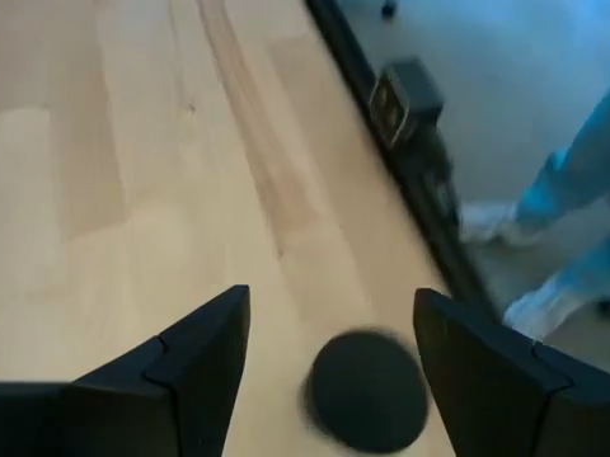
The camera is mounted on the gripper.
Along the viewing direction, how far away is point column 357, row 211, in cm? About 29.7 cm from the camera.
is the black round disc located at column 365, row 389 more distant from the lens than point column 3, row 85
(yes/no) no
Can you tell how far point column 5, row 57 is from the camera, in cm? Approximately 34.9 cm.
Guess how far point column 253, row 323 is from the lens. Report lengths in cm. That's 26.0 cm.
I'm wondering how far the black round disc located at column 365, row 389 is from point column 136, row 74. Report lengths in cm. That's roughly 31.8 cm.
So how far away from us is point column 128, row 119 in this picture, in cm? 32.5 cm, roughly.
